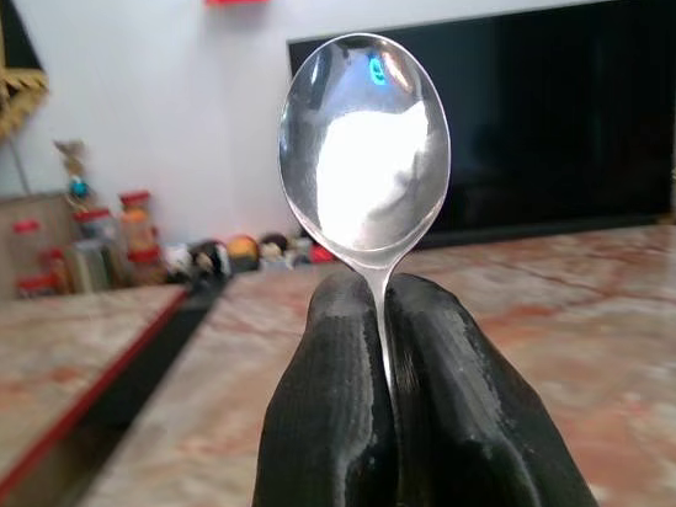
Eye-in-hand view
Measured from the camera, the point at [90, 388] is 59.5 cm away.
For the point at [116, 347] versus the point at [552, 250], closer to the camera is the point at [116, 347].
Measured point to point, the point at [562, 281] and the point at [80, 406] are 68.5 cm apart.
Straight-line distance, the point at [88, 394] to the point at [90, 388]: 1.0 cm.
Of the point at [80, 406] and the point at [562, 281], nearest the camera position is the point at [80, 406].
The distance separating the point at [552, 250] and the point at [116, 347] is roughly 75.5 cm.
